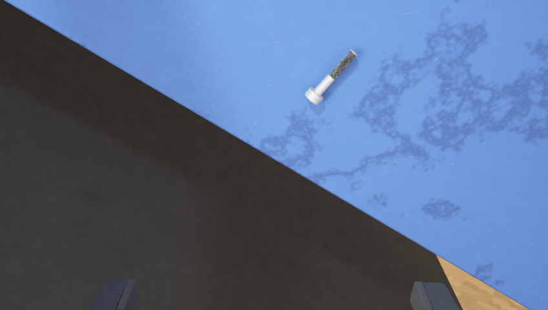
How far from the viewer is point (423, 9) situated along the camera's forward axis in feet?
0.756

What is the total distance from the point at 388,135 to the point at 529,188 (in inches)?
4.80

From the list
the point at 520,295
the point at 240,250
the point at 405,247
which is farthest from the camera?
the point at 405,247

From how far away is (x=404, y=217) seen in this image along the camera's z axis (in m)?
0.309

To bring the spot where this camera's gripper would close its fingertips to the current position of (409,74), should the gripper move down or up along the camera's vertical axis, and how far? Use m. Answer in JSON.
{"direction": "up", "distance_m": 0.089}

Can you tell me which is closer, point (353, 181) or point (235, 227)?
point (353, 181)

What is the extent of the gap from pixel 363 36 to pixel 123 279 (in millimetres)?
366

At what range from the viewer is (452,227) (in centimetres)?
31.3

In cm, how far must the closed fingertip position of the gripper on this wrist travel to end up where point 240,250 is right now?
49.5

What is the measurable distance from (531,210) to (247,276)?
37.0 cm

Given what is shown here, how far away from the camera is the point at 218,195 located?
25.96 inches

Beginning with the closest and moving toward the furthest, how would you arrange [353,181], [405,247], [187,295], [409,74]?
[409,74] → [353,181] → [187,295] → [405,247]

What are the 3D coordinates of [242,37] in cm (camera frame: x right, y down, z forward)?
(-1.9, -7.3, 24.0)

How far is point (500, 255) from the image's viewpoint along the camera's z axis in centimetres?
32.8

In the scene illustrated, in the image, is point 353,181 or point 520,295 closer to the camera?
point 353,181

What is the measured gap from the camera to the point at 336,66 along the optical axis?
243 millimetres

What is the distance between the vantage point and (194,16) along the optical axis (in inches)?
9.20

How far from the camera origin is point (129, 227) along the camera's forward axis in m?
0.493

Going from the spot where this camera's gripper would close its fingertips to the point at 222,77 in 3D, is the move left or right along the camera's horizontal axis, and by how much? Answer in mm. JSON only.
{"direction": "left", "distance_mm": 34}

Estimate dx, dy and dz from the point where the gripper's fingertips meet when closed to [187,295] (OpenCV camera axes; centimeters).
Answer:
(-10.4, 13.5, 36.4)

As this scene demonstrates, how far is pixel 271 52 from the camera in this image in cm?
24.4

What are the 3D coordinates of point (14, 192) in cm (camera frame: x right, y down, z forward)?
(-29.2, 4.3, 43.6)

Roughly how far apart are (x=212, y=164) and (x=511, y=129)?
529 mm

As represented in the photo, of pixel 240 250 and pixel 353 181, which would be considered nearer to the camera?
pixel 353 181

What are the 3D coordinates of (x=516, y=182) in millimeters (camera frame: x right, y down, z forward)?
(183, 21, 291)

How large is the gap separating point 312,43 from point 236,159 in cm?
55.7

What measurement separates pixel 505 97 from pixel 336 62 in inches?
4.62
